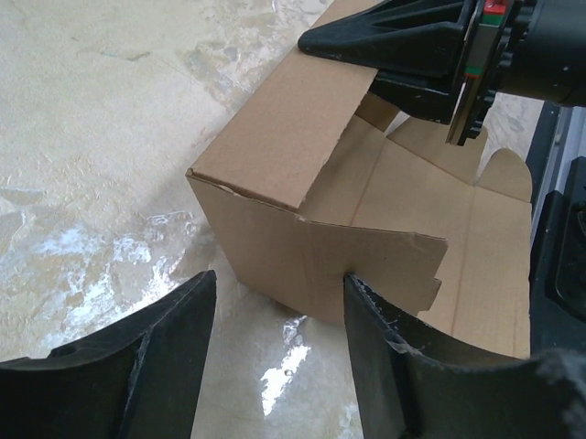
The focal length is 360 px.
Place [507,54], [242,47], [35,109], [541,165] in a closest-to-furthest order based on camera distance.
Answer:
[507,54], [35,109], [242,47], [541,165]

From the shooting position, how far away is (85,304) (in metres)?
0.180

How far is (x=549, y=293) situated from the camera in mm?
296

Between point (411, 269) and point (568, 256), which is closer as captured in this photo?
point (411, 269)

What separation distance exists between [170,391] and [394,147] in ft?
0.861

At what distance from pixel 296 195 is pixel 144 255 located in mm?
111

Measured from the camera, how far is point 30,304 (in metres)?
0.172

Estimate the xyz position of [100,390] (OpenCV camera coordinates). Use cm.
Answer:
(-3.4, 2.9, 6.0)

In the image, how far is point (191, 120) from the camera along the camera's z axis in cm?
24.6

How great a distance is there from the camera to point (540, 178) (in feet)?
1.226

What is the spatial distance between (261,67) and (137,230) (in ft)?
0.555

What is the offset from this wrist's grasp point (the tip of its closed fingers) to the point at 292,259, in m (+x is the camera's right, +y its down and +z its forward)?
(0.005, -0.008, 0.010)

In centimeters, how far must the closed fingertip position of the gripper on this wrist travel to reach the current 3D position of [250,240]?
2.6

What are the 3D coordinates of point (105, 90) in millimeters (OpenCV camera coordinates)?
(-127, -87, 232)

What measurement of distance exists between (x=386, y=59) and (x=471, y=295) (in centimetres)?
18.2

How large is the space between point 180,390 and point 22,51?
0.792 feet

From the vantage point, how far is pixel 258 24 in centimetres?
31.0

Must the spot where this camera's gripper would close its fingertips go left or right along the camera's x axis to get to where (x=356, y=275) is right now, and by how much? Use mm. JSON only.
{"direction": "right", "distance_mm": 31}

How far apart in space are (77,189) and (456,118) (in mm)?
213

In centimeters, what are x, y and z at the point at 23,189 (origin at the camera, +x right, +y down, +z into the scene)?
(-14.9, -1.8, 19.1)

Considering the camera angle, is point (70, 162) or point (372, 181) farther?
point (372, 181)

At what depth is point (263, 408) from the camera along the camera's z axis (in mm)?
189

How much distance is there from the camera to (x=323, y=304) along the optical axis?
18.2cm

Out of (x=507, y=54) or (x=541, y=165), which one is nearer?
(x=507, y=54)

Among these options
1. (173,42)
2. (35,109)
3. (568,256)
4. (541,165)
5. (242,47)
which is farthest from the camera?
(541,165)

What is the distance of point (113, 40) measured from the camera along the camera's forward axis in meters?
0.249

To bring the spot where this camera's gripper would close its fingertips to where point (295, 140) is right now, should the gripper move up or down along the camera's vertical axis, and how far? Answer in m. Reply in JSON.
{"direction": "up", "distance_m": 0.059}
